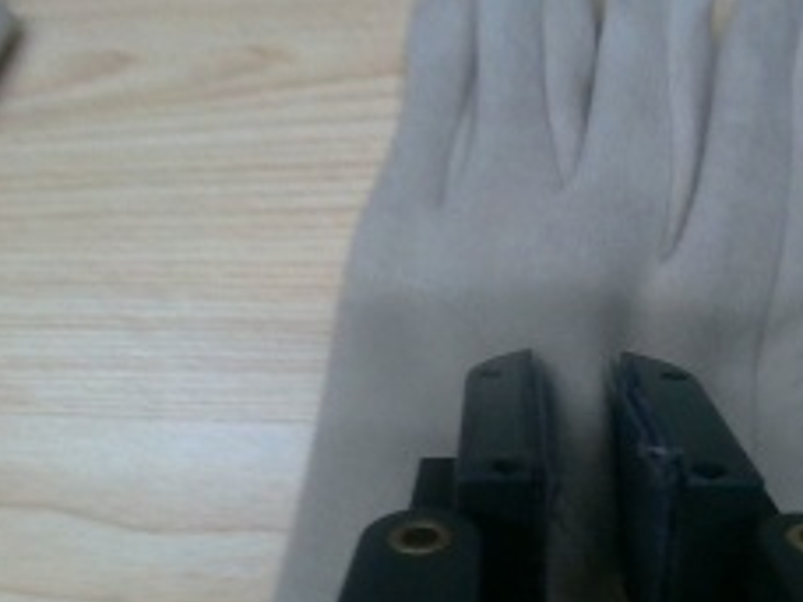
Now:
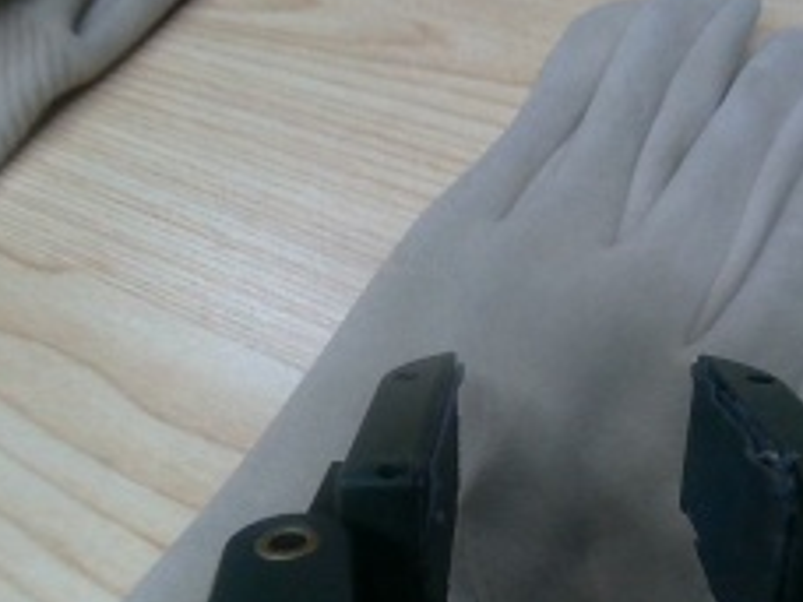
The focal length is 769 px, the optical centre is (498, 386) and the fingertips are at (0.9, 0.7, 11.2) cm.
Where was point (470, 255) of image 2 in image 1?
[429, 249]
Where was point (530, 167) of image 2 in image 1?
[442, 147]
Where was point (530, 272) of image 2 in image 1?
[496, 241]
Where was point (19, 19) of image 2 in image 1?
out of view
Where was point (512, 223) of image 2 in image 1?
[455, 202]
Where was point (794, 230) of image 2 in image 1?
[731, 116]
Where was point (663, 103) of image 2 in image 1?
[546, 44]
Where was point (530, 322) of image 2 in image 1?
[519, 281]
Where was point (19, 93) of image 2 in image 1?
out of view
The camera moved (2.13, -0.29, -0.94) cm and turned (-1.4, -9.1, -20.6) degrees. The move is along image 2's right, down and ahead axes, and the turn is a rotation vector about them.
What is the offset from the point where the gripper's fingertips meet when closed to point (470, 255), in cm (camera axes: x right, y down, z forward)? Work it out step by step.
Same point in image 1: (429, 249)
Lens distortion: small
Corrected for the turn = (429, 249) rotated by (1.4, 9.1, 20.6) degrees = (605, 236)
Parallax in x = 605 - 470 = 135 px
Pixels from centre = 605 - 498 = 107 px
Depth = (focal length * move right - pixels from centre * move ahead) / parallax = (769 * 2.13 - 107 * (-0.94)) / 135 = (1637.97 - (-100.58)) / 135 = 1738.55 / 135 = 12.9 cm
Right of the camera = (x - centre x) * depth / focal length = (470 - 498) * 12.9 / 769 = -0.5 cm
Down from the camera = (y - centre y) * depth / focal length = (255 - 386) * 12.9 / 769 = -2.2 cm
Offset = (right, down, depth) - fingertips = (-0.5, -2.2, 12.9) - (0.9, 0.7, 11.2) = (-1.4, -2.9, 1.7) cm
Would closing now pinch that exact spot? no
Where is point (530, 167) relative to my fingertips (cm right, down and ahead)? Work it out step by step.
Same point in image 1: (442, 147)
Lens distortion: small
Corrected for the turn = (442, 147) rotated by (1.4, 9.1, 20.6) degrees = (655, 142)
Parallax in x = 655 - 530 = 125 px
Pixels from centre = 655 - 498 = 157 px
Depth = (focal length * move right - pixels from centre * move ahead) / parallax = (769 * 2.13 - 157 * (-0.94)) / 125 = (1637.97 - (-147.58)) / 125 = 1785.55 / 125 = 14.3 cm
Right of the camera = (x - centre x) * depth / focal length = (530 - 498) * 14.3 / 769 = 0.6 cm
Down from the camera = (y - centre y) * depth / focal length = (167 - 386) * 14.3 / 769 = -4.1 cm
Offset = (right, down, depth) - fingertips = (0.6, -4.1, 14.3) - (0.9, 0.7, 11.2) = (-0.3, -4.8, 3.1) cm
Would closing now pinch that exact spot? no
